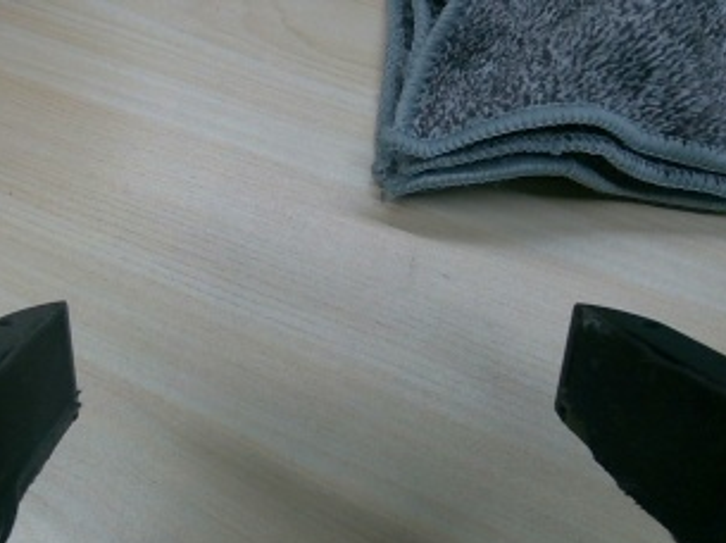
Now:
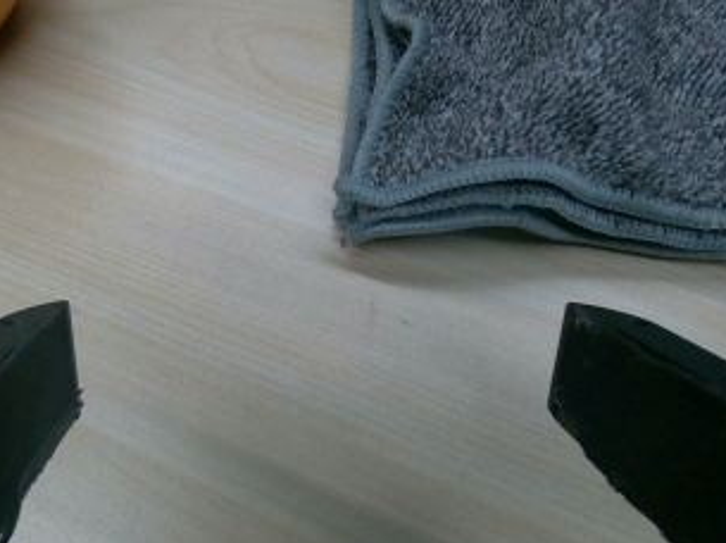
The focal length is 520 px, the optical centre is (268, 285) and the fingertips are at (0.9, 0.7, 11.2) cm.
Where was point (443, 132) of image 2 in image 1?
[486, 83]
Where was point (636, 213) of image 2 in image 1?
[688, 162]
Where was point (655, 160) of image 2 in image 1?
[710, 106]
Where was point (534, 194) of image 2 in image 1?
[584, 140]
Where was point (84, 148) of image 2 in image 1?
[116, 108]
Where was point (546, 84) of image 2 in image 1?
[597, 29]
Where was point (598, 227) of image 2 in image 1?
[647, 177]
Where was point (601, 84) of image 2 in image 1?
[654, 28]
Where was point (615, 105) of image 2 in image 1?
[669, 50]
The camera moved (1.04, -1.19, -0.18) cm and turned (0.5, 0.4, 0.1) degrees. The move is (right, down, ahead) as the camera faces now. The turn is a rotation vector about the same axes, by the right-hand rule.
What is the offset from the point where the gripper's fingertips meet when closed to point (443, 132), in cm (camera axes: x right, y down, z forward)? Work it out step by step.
Same point in image 1: (486, 83)
Lens distortion: small
Without the rotation = (486, 83) rotated by (-0.5, -0.4, -0.1) degrees = (481, 88)
Parallax in y = 88 - 132 = -44 px
Pixels from centre = 88 - 285 = -197 px
Depth = (focal length * move down - pixels from centre * move ahead) / parallax = (520 * (-1.19) - (-197) * (-0.18)) / (-44) = (-618.8 - 35.46) / (-44) = -654.26 / (-44) = 14.9 cm
Right of the camera = (x - centre x) * depth / focal length = (443 - 268) * 14.9 / 520 = 5.0 cm
Down from the camera = (y - centre y) * depth / focal length = (132 - 285) * 14.9 / 520 = -4.4 cm
Offset = (right, down, depth) - fingertips = (5.0, -4.4, 14.9) - (0.9, 0.7, 11.2) = (4.1, -5.1, 3.7) cm
Would the fingertips close on that exact spot? no
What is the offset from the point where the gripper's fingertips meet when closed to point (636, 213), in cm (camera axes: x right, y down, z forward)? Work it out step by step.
Same point in image 1: (688, 162)
Lens distortion: small
Without the rotation = (688, 162) rotated by (-0.5, -0.4, -0.1) degrees = (681, 167)
Parallax in y = 167 - 213 = -46 px
Pixels from centre = 167 - 285 = -118 px
Depth = (focal length * move down - pixels from centre * move ahead) / parallax = (520 * (-1.19) - (-118) * (-0.18)) / (-46) = (-618.8 - 21.24) / (-46) = -640.04 / (-46) = 13.9 cm
Right of the camera ~ 10.0 cm
Down from the camera ~ -1.9 cm
Offset = (right, down, depth) - fingertips = (10.0, -1.9, 13.9) - (0.9, 0.7, 11.2) = (9.1, -2.6, 2.7) cm
Would the fingertips close on that exact spot? no
